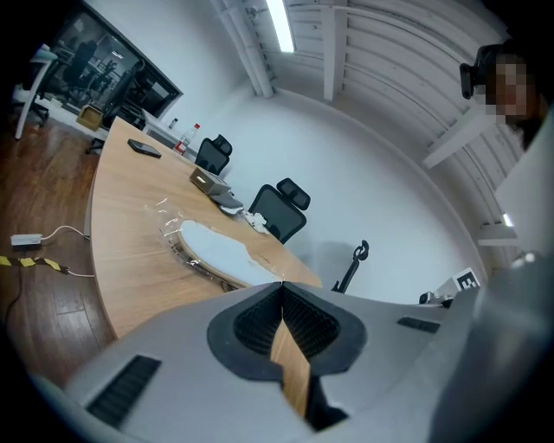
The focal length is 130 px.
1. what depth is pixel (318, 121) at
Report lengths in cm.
167.1
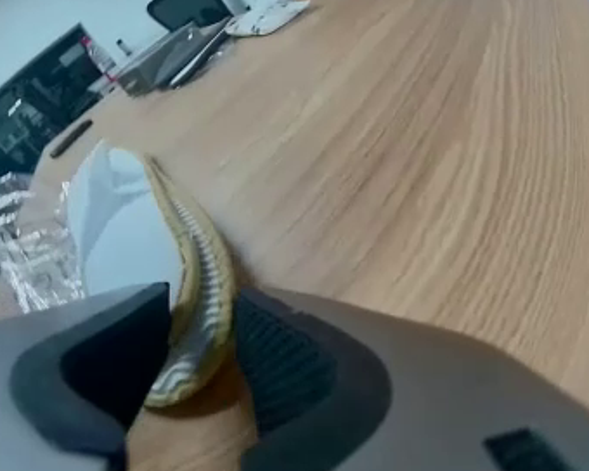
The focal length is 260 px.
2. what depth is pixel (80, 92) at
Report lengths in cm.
184.7
